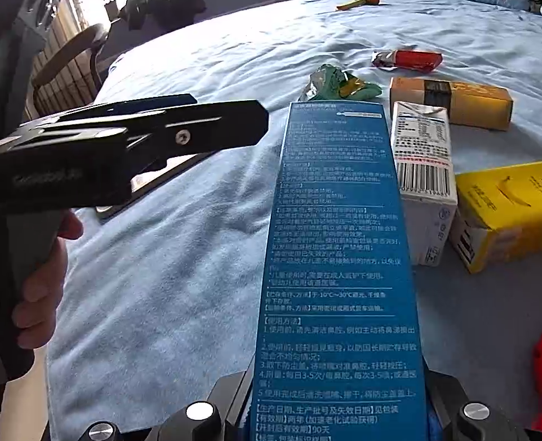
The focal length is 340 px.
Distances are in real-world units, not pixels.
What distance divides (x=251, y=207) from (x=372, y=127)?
13.9cm

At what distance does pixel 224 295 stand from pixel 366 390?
0.141 m

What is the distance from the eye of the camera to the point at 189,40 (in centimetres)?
100.2

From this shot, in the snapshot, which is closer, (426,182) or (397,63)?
(426,182)

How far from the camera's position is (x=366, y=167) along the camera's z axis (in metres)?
0.126

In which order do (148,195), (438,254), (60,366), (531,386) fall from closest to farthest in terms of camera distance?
1. (531,386)
2. (438,254)
3. (60,366)
4. (148,195)

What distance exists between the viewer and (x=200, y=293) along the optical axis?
0.213 metres

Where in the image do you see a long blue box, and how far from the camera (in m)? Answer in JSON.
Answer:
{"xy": [342, 278], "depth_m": 0.097}

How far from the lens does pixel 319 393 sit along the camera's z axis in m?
0.076

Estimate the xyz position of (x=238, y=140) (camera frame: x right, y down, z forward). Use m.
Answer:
(-0.014, -0.032, 0.136)

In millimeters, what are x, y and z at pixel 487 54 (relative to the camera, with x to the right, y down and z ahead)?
(367, -315, 471)

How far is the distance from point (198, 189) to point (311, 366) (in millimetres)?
244

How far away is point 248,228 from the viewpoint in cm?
24.8

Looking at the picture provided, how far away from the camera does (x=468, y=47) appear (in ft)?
1.665

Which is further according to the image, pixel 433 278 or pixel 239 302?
pixel 239 302

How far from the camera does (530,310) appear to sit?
143 mm

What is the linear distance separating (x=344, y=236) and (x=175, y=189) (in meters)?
0.241

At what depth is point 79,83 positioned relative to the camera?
155.6cm
